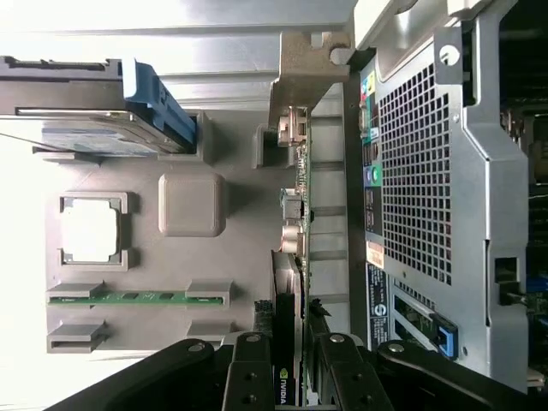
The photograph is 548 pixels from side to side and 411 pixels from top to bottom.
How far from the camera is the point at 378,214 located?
0.842 feet

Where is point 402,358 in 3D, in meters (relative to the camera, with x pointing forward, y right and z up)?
(0.094, 0.036, -0.042)

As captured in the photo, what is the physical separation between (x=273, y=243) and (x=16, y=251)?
0.225 m

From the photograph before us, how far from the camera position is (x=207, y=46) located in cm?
29.0

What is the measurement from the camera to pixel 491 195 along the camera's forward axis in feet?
0.437

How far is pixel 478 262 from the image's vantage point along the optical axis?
141 millimetres

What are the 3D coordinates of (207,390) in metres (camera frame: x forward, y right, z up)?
(0.096, -0.019, -0.052)

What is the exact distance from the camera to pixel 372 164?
26.4 centimetres

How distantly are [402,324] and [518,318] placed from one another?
145mm

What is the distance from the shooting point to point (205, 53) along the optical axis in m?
0.290

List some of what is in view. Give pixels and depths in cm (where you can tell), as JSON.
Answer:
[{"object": "computer case", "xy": [419, 171], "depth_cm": 18.9}, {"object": "slim green memory stick", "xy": [137, 299], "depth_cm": 27.2}, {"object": "bent metal bracket", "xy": [302, 74]}, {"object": "gpu", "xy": [289, 282], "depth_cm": 14.1}]

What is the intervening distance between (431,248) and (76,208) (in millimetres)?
260

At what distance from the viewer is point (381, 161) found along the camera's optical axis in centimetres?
24.4

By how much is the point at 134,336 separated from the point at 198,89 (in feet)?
0.729

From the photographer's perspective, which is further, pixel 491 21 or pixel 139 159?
pixel 139 159

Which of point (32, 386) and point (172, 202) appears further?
point (32, 386)

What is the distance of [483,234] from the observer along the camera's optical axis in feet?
0.450

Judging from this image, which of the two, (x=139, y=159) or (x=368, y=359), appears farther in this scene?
(x=139, y=159)
